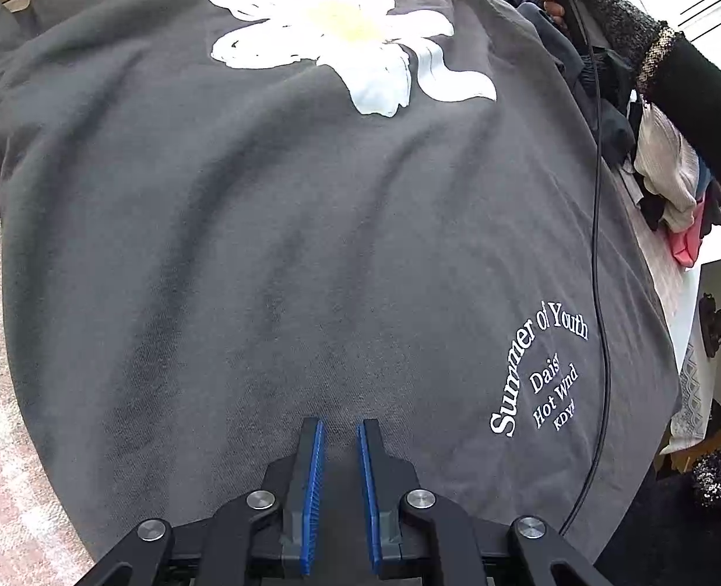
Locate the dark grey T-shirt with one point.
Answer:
(260, 232)

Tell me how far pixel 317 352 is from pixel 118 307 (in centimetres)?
8.1

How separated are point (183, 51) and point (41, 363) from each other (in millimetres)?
196

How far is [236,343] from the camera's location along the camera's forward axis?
0.423 feet

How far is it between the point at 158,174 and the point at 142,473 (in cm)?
12.4

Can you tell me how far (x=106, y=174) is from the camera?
0.429ft

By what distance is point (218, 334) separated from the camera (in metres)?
0.128

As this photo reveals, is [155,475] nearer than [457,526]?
No

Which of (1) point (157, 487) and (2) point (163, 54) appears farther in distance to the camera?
(2) point (163, 54)

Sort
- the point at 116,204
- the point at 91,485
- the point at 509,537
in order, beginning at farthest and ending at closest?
the point at 116,204 → the point at 91,485 → the point at 509,537

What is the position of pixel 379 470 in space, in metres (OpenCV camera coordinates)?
(0.006, 0.046, 0.086)

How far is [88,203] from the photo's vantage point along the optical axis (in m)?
0.124

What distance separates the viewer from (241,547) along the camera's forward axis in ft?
0.181

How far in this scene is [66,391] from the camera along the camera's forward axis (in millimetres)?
101

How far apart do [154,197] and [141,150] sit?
0.034 meters

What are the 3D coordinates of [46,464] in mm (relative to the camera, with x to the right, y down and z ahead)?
(-127, 65, 90)

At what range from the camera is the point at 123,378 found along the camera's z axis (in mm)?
110

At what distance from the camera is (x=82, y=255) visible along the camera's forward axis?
0.385 feet
